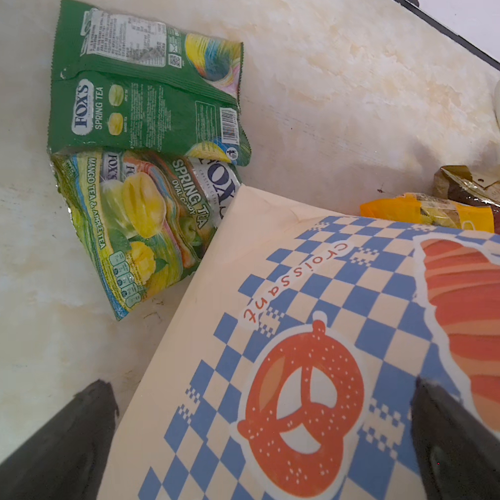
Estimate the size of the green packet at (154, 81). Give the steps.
True size ≈ 16.4 cm
Edges: (52, 75), (238, 87)
Size in pixels = √((238 − 52)² + (87 − 75)²) = 186 px
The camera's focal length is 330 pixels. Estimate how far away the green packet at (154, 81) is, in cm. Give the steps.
Distance from the camera = focal length × true size ÷ size in pixels = 330 × 16.4 ÷ 186 = 29.1 cm
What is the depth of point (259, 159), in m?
0.362
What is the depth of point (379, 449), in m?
0.100
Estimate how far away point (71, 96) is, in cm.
26.7
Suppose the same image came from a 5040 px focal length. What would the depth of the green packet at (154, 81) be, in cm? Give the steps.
Distance from the camera = focal length × true size ÷ size in pixels = 5040 × 16.4 ÷ 186 = 444.4 cm
